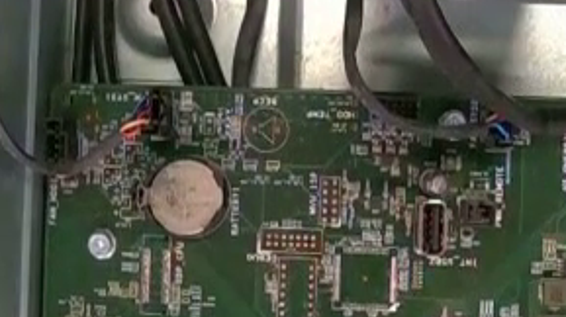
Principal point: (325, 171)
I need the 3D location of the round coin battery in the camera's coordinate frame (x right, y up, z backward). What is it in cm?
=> (-3.7, -0.7, -20.5)
